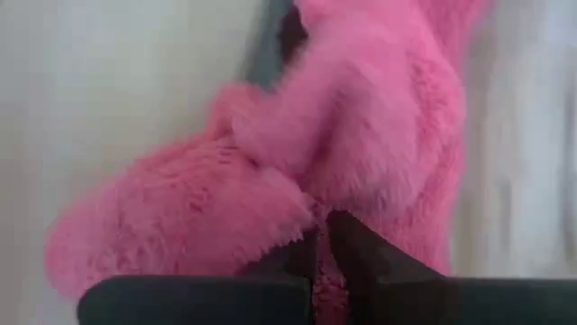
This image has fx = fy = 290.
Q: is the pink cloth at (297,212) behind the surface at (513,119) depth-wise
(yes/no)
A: No.
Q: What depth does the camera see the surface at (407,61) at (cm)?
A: Estimated at 10.8 cm.
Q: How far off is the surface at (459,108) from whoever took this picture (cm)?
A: Around 11.3 cm.
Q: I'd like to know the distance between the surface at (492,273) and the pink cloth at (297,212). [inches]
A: Looks like 4.5 in.
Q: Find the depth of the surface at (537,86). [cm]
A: Roughly 14.1 cm.
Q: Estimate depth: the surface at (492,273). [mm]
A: I'd say 142 mm.
